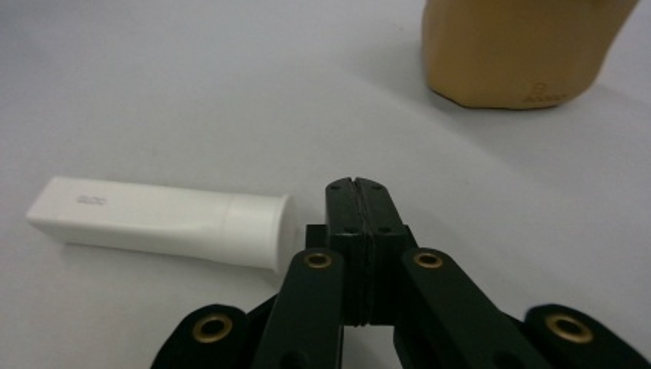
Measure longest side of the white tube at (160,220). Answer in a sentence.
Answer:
I make the white tube at (160,220) about 9.0 centimeters.
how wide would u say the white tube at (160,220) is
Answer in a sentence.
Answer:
It measures about 2.3 centimeters.
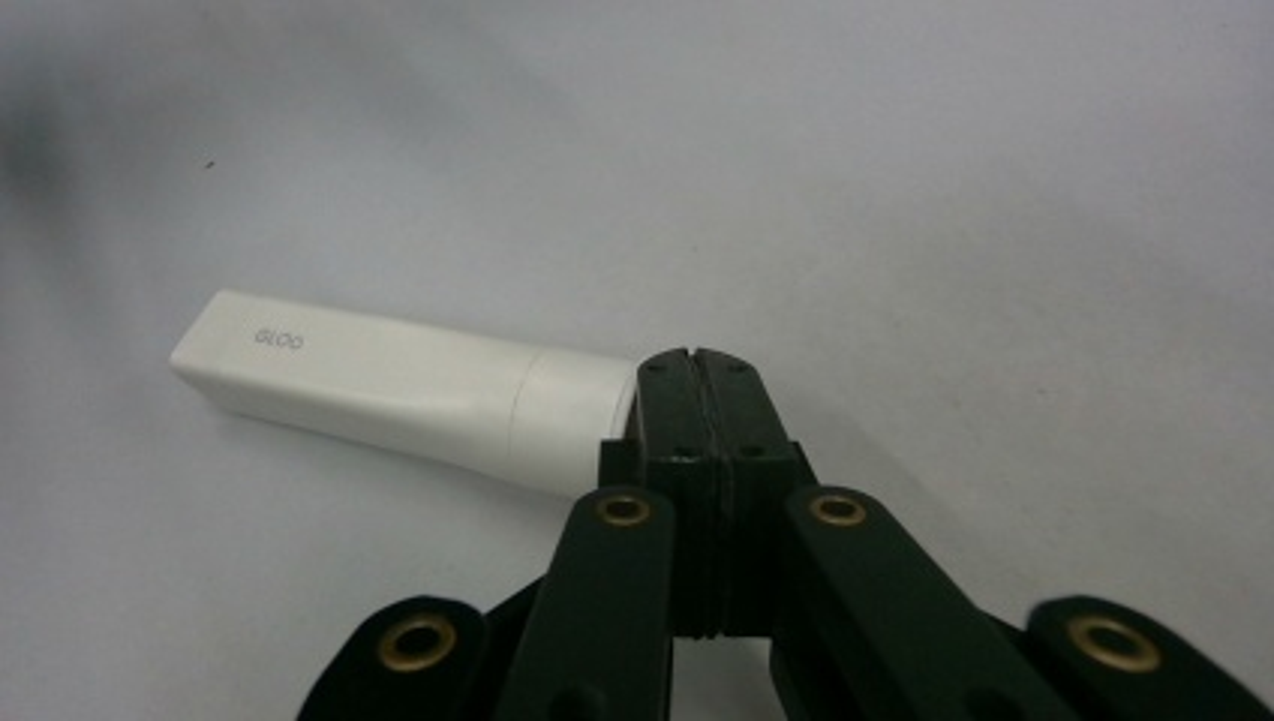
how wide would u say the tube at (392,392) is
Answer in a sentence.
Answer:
It measures about 2.3 centimeters.
